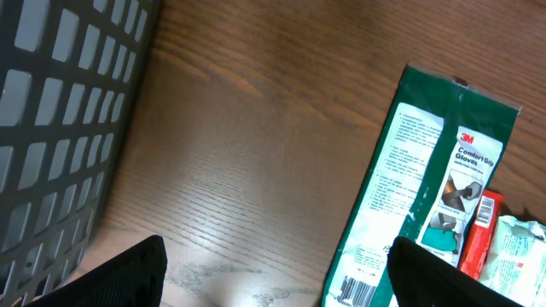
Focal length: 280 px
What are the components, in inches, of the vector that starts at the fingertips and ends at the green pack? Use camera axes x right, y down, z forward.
(7.2, -2.2, 7.7)

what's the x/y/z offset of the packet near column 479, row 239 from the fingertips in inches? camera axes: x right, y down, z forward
(8.9, 2.4, 8.1)

